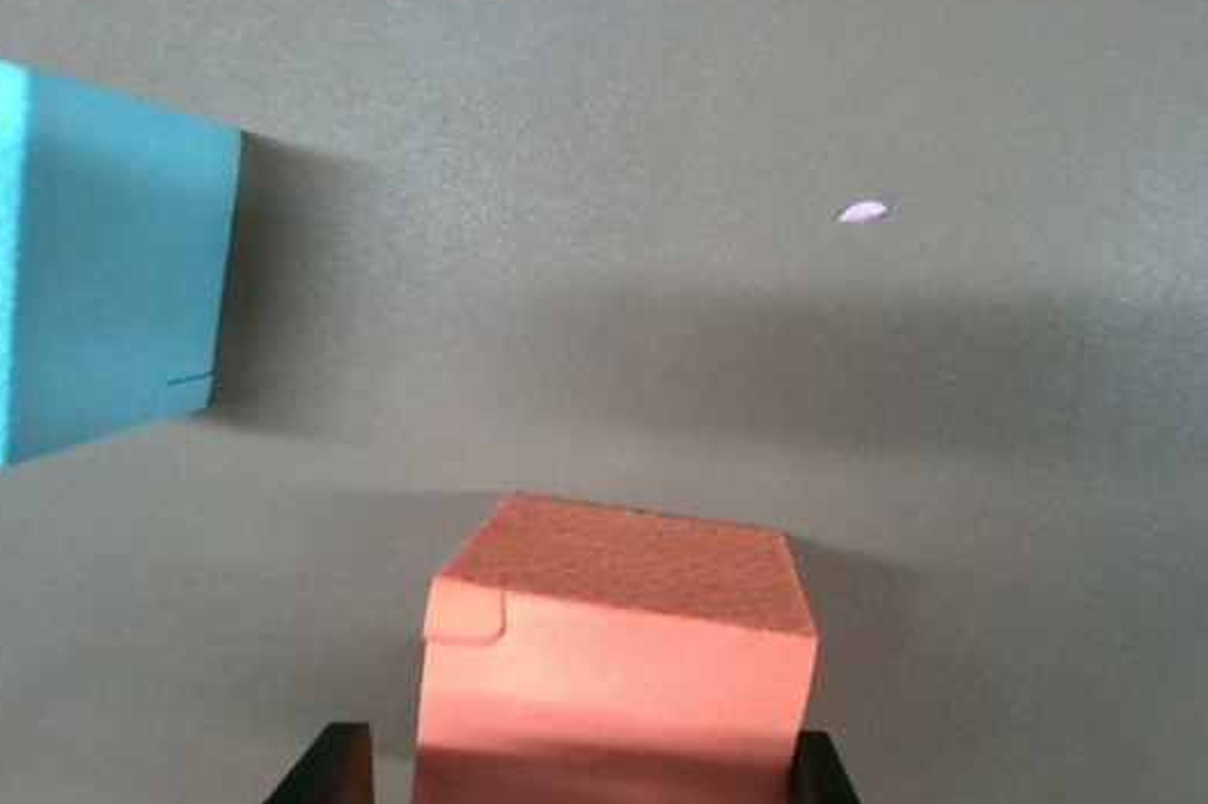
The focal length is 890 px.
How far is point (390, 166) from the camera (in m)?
0.181
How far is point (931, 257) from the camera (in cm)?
17.7
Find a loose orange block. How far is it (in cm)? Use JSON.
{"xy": [606, 757], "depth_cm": 13.9}
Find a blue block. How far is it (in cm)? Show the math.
Pixel: (42, 262)
Endpoints: (67, 79), (67, 447)
Apparent size = 447 - 79 = 368 px
Actual size: about 5.8 cm
Depth = focal length * actual size / apparent size = 890 * 5.8 / 368 = 14.0 cm
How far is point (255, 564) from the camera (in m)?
0.201
